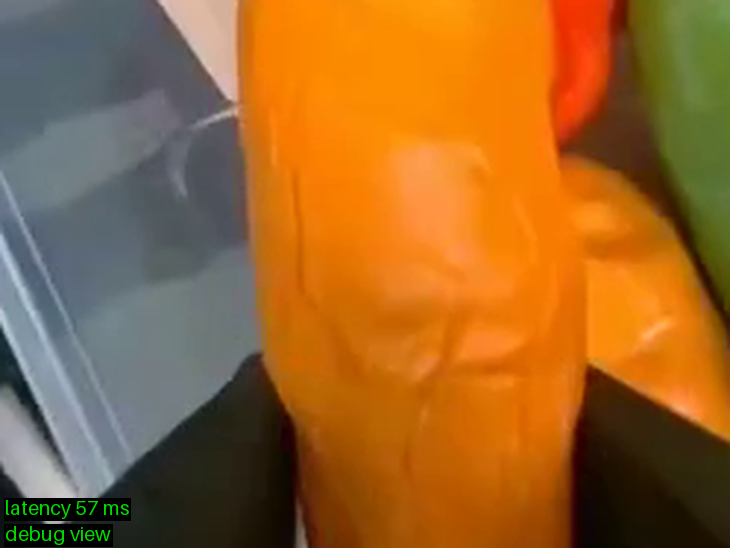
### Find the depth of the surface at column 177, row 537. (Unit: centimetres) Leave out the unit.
6.5

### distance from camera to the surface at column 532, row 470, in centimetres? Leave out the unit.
8.6

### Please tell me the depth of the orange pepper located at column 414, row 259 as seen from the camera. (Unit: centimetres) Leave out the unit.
8.2

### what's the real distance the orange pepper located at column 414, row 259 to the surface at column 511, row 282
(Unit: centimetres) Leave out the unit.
0.9

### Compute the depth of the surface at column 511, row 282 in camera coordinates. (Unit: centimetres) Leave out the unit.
8.3

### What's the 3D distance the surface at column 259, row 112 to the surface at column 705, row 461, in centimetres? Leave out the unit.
4.8

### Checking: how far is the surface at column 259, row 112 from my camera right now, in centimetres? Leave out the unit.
8.6

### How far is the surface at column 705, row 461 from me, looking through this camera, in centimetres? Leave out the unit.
7.8

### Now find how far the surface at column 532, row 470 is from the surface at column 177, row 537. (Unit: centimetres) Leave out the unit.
3.4

